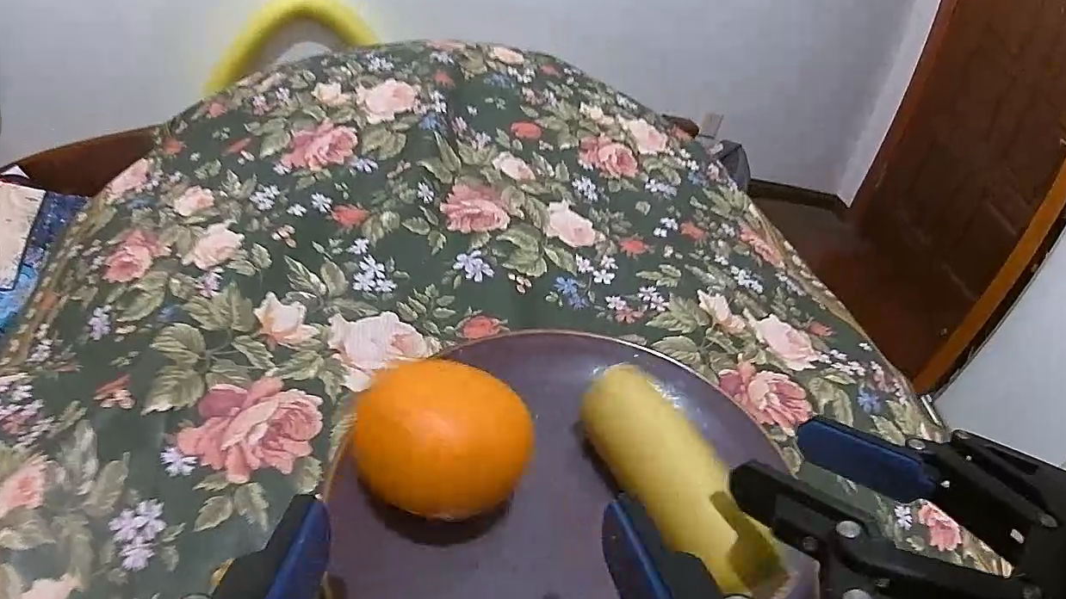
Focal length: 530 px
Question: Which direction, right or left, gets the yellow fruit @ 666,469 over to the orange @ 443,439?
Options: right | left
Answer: left

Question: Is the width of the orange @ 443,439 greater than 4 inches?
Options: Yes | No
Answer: No

